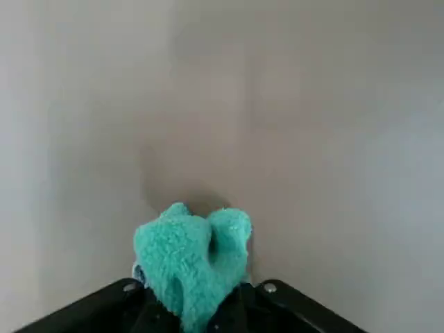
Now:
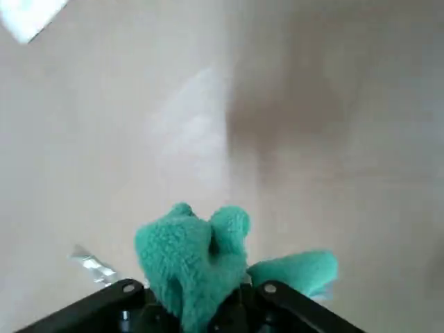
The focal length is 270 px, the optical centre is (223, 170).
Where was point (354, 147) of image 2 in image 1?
out of view
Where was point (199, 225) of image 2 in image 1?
moved
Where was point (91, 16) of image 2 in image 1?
out of view
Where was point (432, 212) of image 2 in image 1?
out of view
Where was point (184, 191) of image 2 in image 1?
out of view
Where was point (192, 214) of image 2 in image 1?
moved
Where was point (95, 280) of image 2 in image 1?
out of view
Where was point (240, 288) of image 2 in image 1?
on the gripper
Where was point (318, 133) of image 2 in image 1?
out of view
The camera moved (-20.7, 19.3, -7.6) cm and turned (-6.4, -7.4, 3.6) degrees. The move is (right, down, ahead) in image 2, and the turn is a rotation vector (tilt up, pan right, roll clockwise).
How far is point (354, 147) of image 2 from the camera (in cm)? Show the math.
In image 1: out of view, so can't triangulate
Depth by eye ~ 30.5 cm
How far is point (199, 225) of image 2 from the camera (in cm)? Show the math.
In image 1: it moved, so can't triangulate
Depth by eye ~ 11.0 cm
